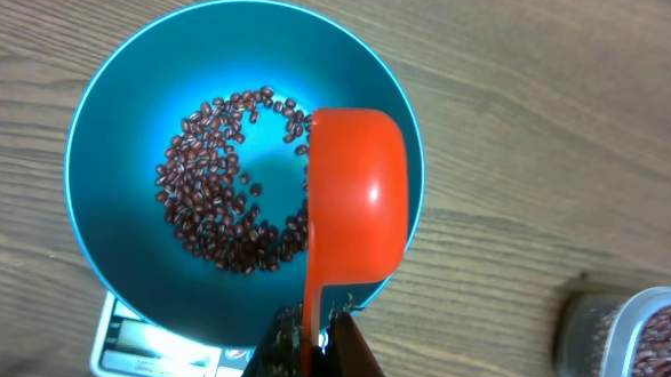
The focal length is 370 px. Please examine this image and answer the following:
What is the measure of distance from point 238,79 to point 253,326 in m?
0.14

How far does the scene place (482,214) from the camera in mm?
309

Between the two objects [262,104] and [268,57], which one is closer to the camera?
[268,57]

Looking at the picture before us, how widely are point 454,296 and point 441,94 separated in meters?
0.17

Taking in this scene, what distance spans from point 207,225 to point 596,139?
1.104 ft

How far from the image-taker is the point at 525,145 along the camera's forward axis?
32.0 cm

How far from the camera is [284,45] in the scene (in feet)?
0.65

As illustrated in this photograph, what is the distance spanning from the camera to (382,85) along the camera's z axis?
192mm

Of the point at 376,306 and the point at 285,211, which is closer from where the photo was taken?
the point at 285,211

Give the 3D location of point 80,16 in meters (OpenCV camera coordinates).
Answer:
(-0.178, -0.120, 0.253)

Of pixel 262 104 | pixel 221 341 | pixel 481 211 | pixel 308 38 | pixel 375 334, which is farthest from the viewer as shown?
pixel 481 211

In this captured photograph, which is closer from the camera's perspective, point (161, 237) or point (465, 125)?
point (161, 237)

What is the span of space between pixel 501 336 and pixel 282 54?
278 millimetres

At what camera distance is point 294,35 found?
0.19 metres

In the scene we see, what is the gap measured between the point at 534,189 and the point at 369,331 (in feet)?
0.60

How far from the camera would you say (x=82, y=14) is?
0.25 m

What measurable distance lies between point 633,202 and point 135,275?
1.323 feet

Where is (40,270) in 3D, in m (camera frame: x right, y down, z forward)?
(-0.198, 0.055, 0.241)

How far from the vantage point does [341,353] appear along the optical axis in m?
0.07

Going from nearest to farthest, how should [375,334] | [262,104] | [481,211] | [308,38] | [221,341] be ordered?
1. [221,341]
2. [308,38]
3. [262,104]
4. [375,334]
5. [481,211]

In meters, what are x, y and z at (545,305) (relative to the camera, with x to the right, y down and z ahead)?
(0.179, 0.100, 0.318)

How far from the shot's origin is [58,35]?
0.818 feet

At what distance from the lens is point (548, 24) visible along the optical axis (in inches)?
12.99
